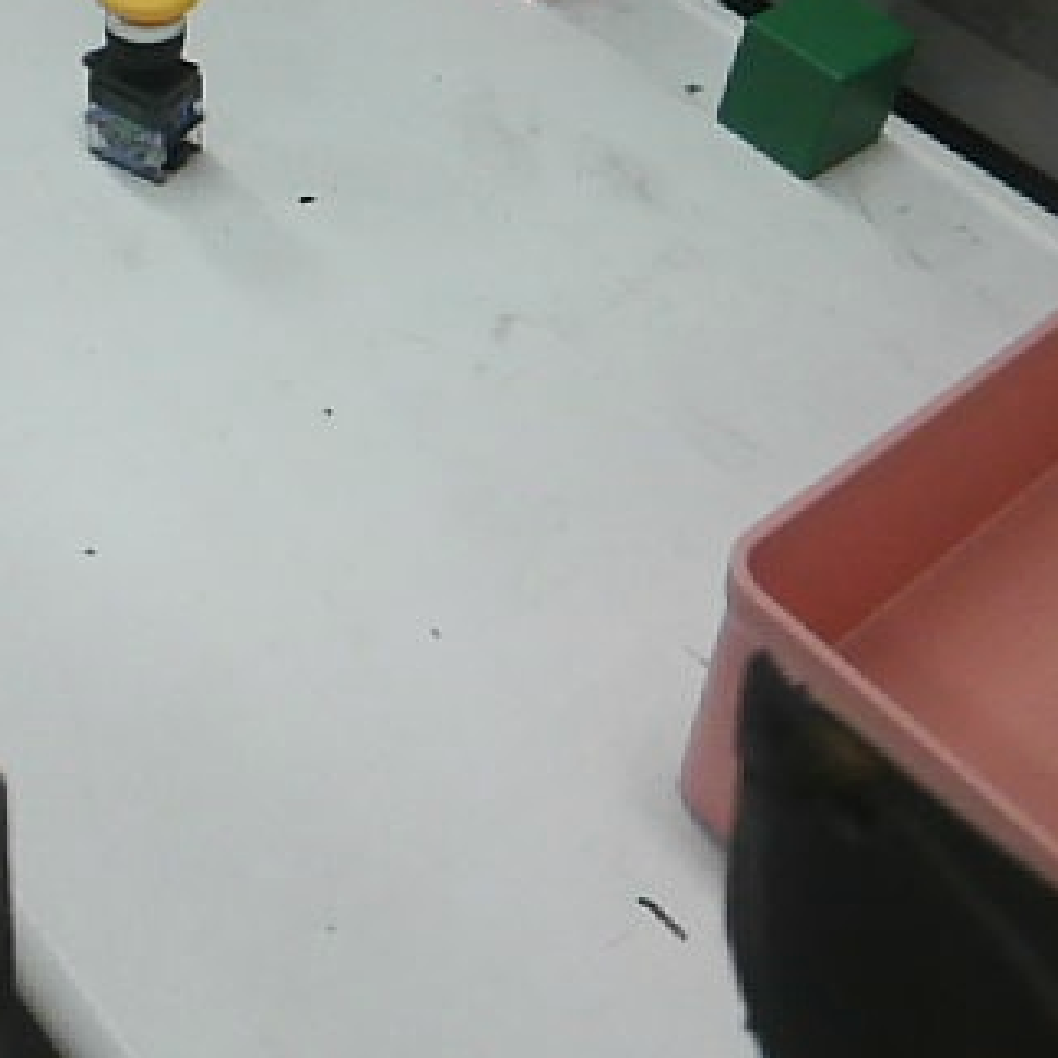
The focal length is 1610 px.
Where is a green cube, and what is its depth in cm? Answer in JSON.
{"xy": [820, 57], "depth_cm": 61.1}
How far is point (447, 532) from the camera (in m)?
0.506
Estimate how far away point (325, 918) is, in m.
0.417
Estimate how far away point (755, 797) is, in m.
0.108
